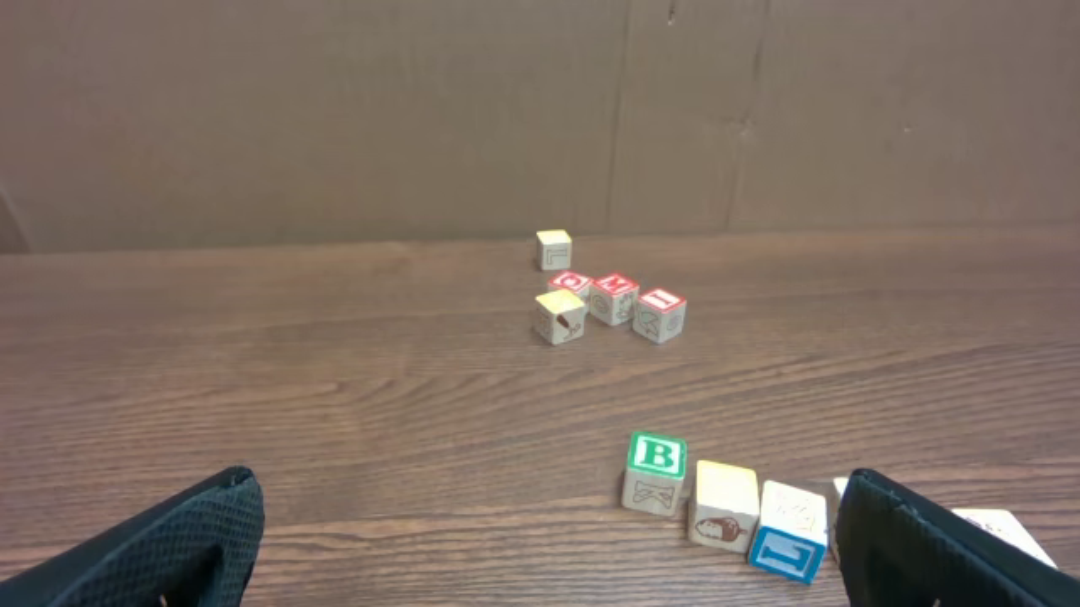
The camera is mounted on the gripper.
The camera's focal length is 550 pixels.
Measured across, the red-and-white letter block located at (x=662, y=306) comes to 40 mm.
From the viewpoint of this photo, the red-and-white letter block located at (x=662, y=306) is 427 mm away.
